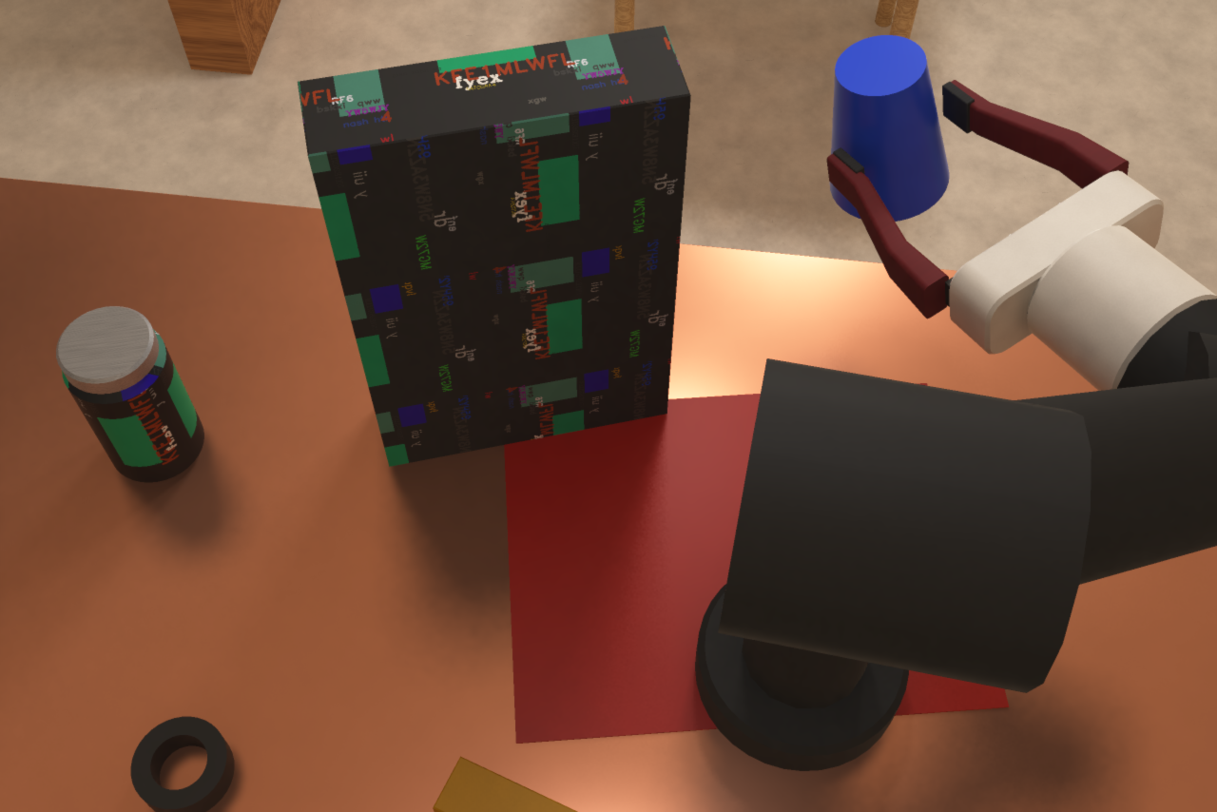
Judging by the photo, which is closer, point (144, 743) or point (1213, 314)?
point (1213, 314)

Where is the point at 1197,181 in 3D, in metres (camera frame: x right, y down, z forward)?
(0.912, -0.348, 2.056)

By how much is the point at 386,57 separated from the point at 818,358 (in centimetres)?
147.0

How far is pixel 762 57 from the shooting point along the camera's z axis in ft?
7.232

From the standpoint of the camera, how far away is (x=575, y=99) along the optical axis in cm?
66.2

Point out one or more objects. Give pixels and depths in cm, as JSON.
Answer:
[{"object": "box", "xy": [507, 236], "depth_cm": 72.1}, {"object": "cup", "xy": [890, 124], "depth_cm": 77.7}]

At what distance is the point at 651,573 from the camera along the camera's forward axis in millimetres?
843

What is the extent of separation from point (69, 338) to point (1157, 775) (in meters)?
0.693

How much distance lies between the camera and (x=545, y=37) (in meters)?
2.229

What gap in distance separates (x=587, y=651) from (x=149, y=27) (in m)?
1.799

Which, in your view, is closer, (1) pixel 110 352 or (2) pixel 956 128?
(1) pixel 110 352

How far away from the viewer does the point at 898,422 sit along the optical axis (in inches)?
16.26

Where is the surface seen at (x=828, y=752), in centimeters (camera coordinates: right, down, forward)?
(12.4, 19.5, 74.7)

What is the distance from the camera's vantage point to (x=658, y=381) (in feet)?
2.866

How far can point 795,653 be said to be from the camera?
70.2 cm

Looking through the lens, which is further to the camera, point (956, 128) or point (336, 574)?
point (956, 128)

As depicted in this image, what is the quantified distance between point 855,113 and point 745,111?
1.390 metres

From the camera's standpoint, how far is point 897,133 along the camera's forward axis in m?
0.782
